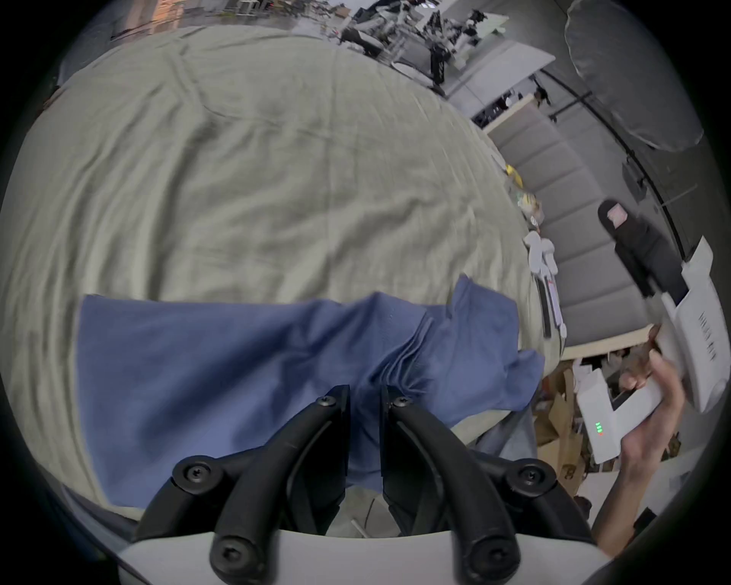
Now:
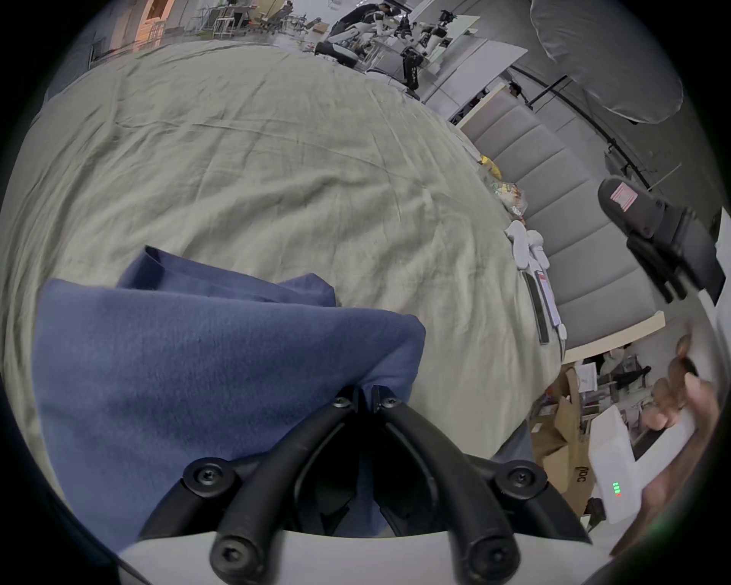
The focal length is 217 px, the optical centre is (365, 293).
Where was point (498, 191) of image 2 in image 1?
[519, 202]
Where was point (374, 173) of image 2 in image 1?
[437, 193]
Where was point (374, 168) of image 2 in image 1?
[436, 188]
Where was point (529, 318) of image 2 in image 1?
[537, 316]
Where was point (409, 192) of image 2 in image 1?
[459, 209]
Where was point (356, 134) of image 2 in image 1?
[419, 153]
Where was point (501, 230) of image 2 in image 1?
[520, 239]
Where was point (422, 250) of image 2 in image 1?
[470, 259]
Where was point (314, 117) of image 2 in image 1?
[388, 133]
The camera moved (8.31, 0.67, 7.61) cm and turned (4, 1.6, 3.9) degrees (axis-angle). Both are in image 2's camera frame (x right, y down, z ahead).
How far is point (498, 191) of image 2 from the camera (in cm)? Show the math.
In image 1: (519, 202)
Lens distortion: too large to triangulate
Depth ≈ 56.8 cm
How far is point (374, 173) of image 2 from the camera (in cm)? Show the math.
In image 1: (437, 193)
Lens distortion: too large to triangulate
Depth ≈ 24.3 cm
